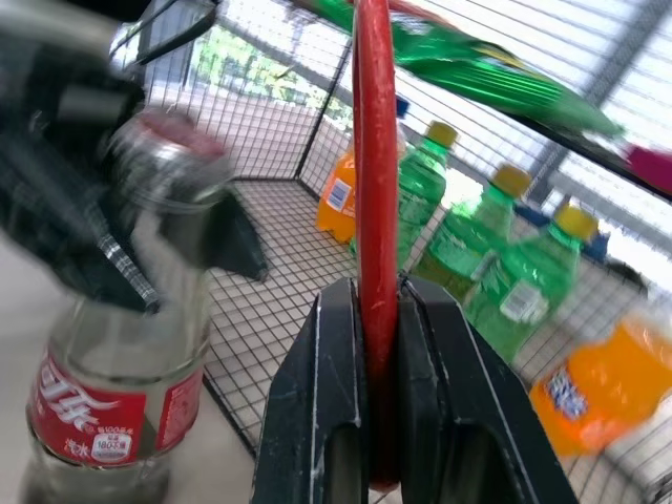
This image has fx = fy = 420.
> I'd like the distance from the camera to the surface at x=558, y=253. (in cm)
30.3 centimetres
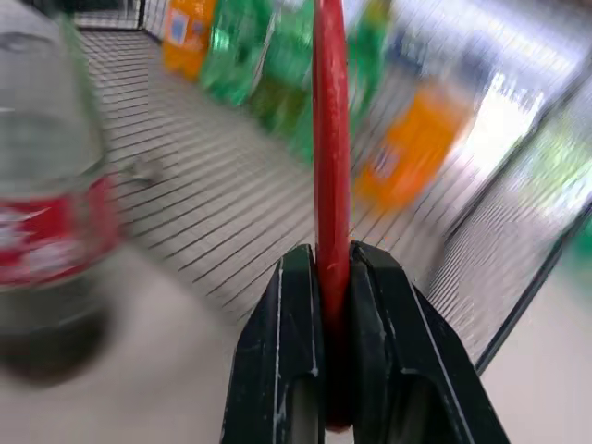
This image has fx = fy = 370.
> I'd like the distance from the camera to the surface at x=331, y=199. (in cm)
6.8 centimetres
